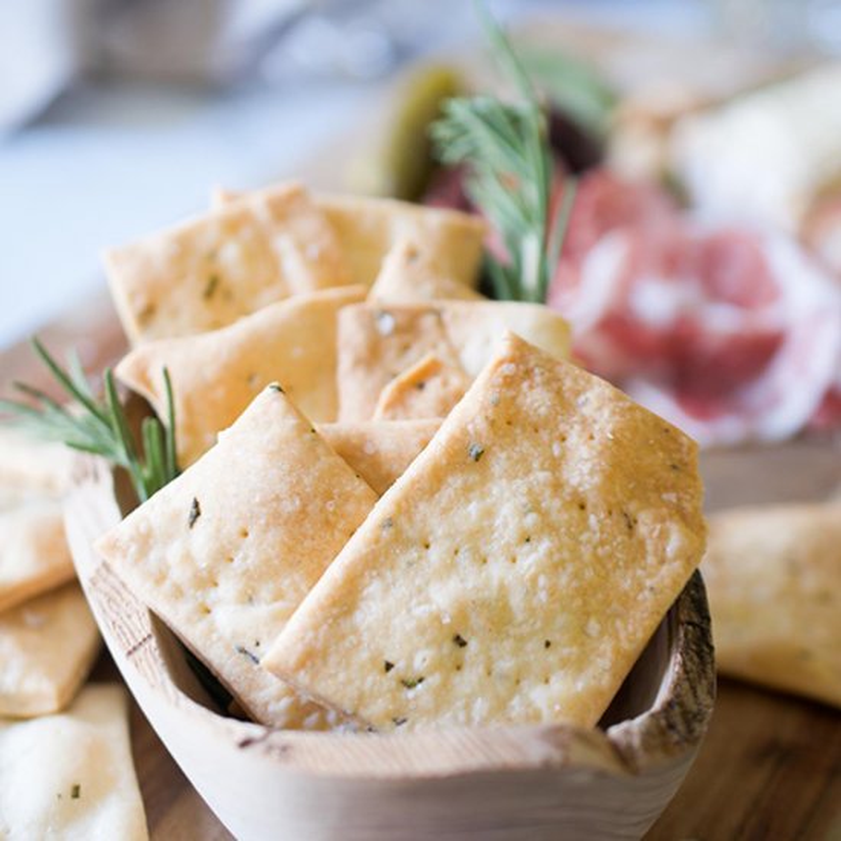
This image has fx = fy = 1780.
How wide is the square cracker at pixel (506, 558) where the fingers would close on it? No need to be exact. About 4cm
Find the distance between the wooden bowl rim at pixel (415, 746) and the camera. No need to be exact. About 24cm
Please give distance of the square cracker at pixel (506, 558) from the wooden bowl rim at pixel (415, 746). No need to be exact. About 3cm
